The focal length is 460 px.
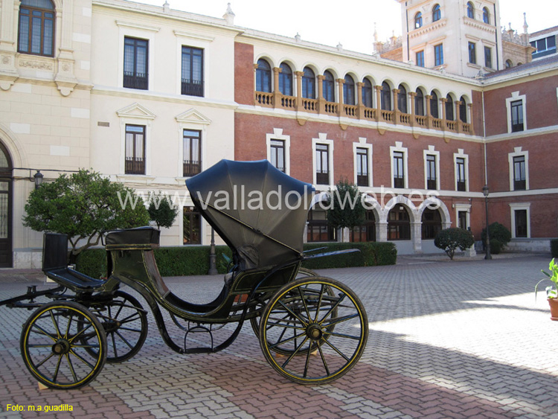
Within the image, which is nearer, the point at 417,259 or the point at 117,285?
the point at 117,285

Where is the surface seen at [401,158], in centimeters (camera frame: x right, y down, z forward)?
(772, -319, 2892)

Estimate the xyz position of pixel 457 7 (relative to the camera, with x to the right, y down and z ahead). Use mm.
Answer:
(13200, -14991, 33969)

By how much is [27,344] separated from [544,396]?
4956 millimetres

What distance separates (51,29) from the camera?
19.1 m

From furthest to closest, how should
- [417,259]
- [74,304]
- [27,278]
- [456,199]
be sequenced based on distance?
[456,199] → [417,259] → [27,278] → [74,304]

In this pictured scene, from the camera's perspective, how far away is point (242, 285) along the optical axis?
502cm

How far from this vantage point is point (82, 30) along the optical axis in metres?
19.4

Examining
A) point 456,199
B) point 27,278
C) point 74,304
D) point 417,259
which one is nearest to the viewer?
point 74,304

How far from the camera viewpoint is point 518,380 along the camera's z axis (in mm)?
4691

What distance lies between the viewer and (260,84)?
24.5 m

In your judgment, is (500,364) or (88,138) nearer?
(500,364)

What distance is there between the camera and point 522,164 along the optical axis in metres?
30.8

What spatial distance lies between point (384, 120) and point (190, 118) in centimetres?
1252

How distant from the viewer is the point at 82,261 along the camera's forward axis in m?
15.8

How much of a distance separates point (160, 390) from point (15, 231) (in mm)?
16406

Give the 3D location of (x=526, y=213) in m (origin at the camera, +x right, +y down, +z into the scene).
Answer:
(16.45, 0.25, 30.50)

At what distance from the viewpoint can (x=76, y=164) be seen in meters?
19.1

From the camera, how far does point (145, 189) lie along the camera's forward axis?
818 inches

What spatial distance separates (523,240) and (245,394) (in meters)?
30.5

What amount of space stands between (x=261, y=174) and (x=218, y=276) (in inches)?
497

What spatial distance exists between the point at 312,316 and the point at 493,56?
118 feet
